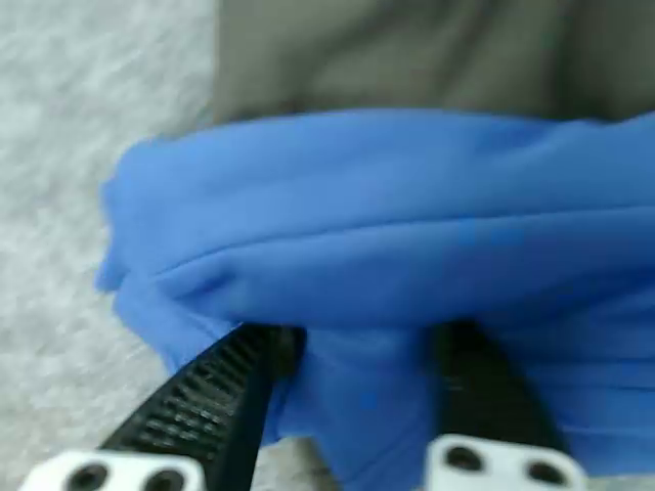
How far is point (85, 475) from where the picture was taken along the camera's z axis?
0.073 m

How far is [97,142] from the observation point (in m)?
0.097

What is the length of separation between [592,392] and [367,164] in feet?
0.232

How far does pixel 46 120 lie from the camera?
9.6cm

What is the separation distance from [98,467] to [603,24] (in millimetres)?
122

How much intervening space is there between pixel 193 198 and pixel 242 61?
3.0cm

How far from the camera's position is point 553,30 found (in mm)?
93

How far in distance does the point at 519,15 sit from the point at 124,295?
10.2cm

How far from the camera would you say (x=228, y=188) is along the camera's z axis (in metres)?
0.097

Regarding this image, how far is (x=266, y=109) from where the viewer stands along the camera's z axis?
0.096 m

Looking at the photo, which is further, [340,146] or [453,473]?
[340,146]

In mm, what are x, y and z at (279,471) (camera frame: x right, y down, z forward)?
(-10, 60, 123)

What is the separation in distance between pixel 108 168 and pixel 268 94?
0.038 metres

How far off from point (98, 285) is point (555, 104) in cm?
10.7

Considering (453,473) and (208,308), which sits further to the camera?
(208,308)

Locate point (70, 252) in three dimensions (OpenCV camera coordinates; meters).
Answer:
(-0.055, 0.002, 0.104)

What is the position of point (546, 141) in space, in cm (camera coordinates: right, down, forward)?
(4.5, -1.9, 9.1)

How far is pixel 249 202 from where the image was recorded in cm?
9.7

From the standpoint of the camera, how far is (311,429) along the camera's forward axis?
0.114 metres

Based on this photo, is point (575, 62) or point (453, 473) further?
point (575, 62)

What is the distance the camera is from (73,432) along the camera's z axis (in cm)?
11.7
